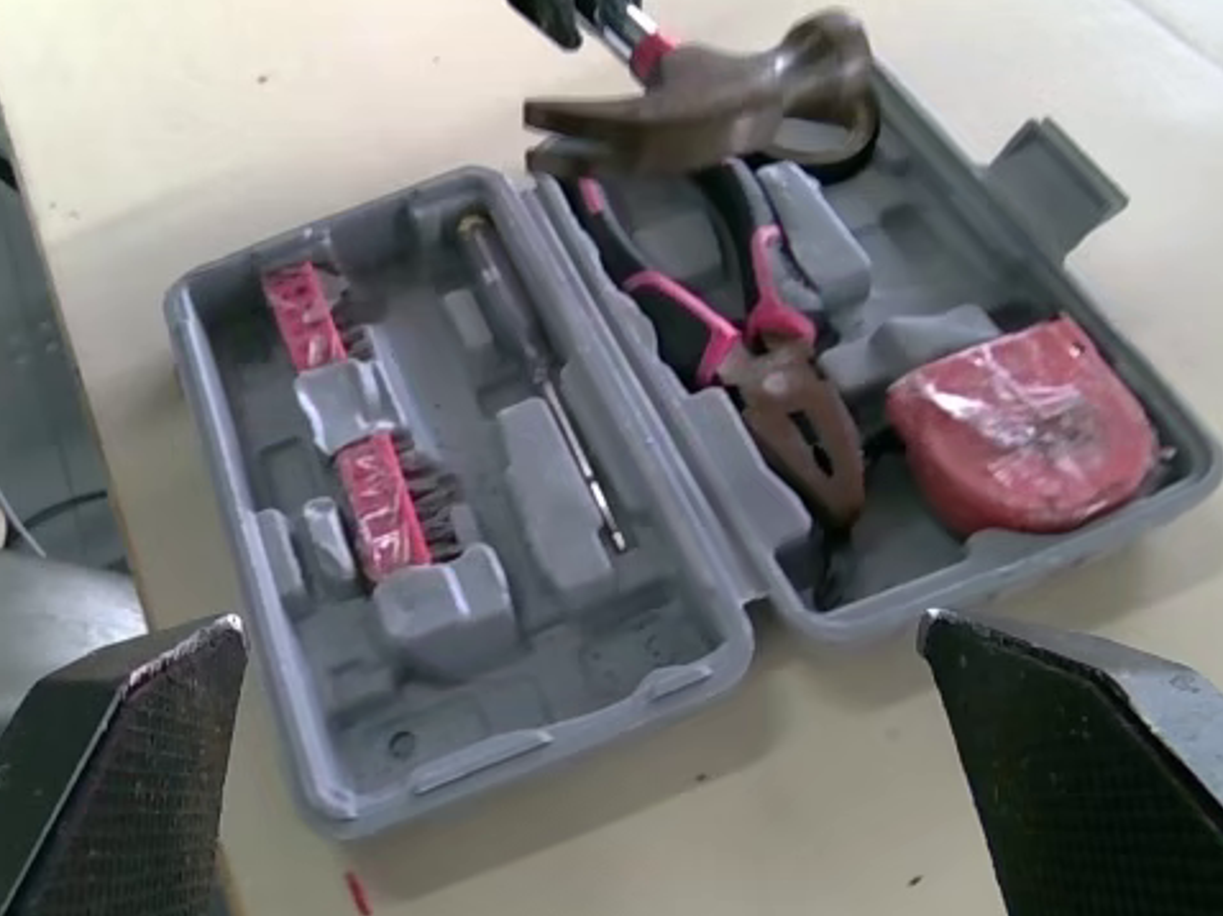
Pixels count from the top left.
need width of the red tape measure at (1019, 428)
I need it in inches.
The real width of the red tape measure at (1019, 428) is roughly 2.3 inches.
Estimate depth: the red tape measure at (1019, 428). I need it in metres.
The distance between the lens and the red tape measure at (1019, 428) is 0.256 metres.
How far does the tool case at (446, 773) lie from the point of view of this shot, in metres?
The tool case at (446, 773) appears at a camera distance of 0.236 metres.
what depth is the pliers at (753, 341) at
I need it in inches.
Seen from the camera, the pliers at (753, 341) lies at a depth of 11.6 inches.
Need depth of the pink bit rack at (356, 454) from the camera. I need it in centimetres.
The pink bit rack at (356, 454) appears at a camera distance of 29.0 centimetres.
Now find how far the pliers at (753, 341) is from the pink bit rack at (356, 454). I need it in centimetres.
The distance from the pink bit rack at (356, 454) to the pliers at (753, 341) is 12.1 centimetres.
